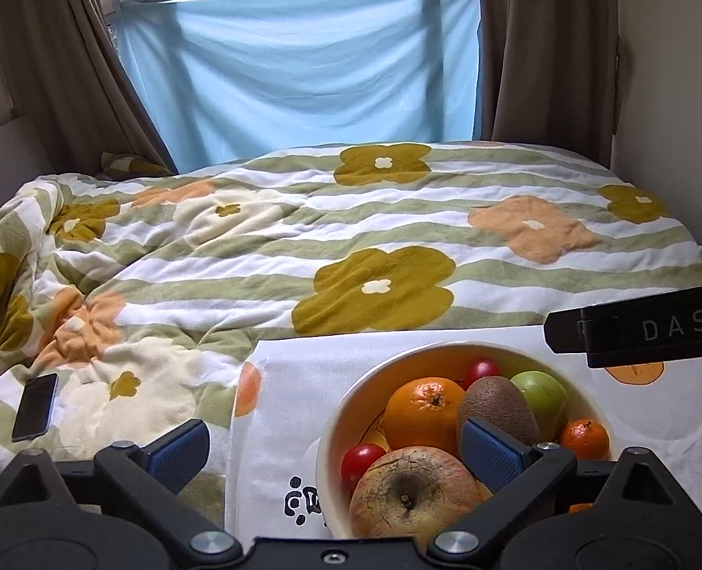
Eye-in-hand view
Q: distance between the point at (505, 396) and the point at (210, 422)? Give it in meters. 0.410
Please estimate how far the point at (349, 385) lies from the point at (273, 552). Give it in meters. 0.272
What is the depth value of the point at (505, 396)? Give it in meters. 0.217
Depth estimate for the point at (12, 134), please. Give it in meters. 0.999
